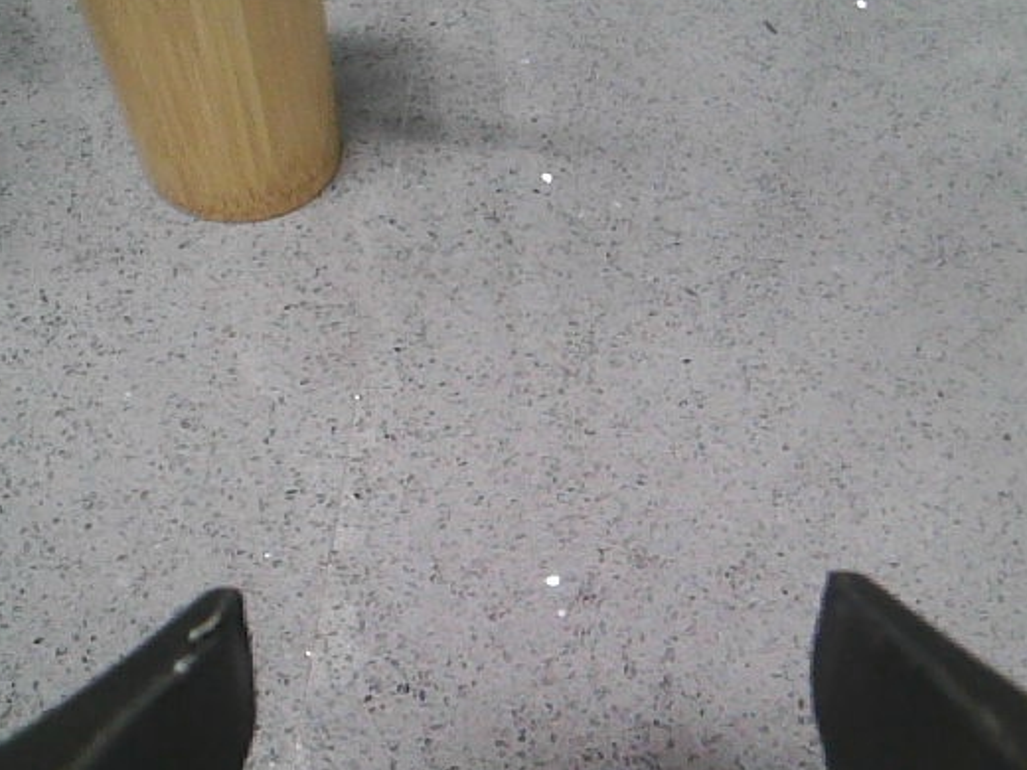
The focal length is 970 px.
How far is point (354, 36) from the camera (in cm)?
44.8
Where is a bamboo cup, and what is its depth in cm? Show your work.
Pixel: (204, 66)
Endpoints: (114, 84), (329, 60)
Apparent size = √((329 - 114)² + (84 - 60)²) = 216 px
True size ≈ 7.2 cm
Distance from the camera = focal length · true size / apparent size = 970 · 7.2 / 216 = 32.3 cm
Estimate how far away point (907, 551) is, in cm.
32.7
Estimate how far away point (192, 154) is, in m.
0.347
